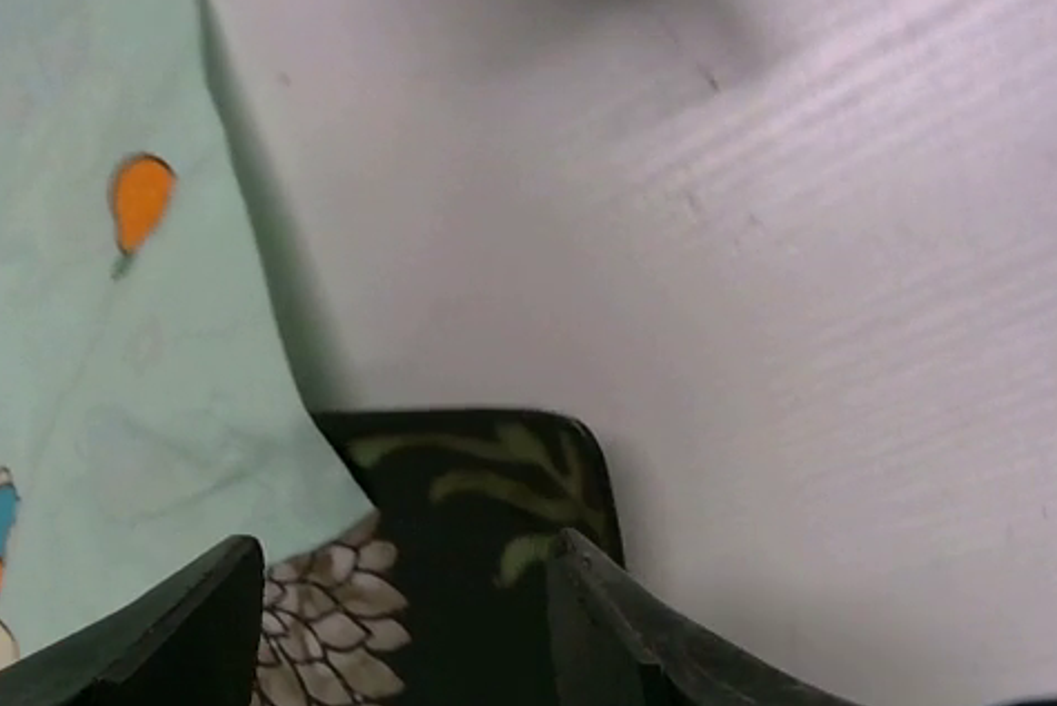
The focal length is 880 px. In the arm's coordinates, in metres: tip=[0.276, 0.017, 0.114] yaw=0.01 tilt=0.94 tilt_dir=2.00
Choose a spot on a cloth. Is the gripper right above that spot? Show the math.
Cloth: at (7, 381)
Going straight down, the gripper lands at: (555, 501)
Offset right in the image ≈ -0.216 m
Offset up in the image ≈ 0.032 m
Image right, in the arm's axes = (cos(yaw), sin(yaw)) = (cos(0.01), sin(0.01)) = (1.000, 0.010)
Image up, in the arm's axes = (-sin(yaw), cos(yaw)) = (-0.010, 1.000)
Move = offset right × image right + offset up × image up = -0.216 × (1.000, 0.010) + 0.032 × (-0.010, 1.000) = (-0.216, 0.030) m
Goal = tip + move = (0.276, 0.017) + (-0.216, 0.030) = (0.060, 0.047) m
Distance to move = √((-0.216)² + 0.030²) = 0.218 m
Lined up (within 0.02 m)? 0.218 ≥ 0.02, so no
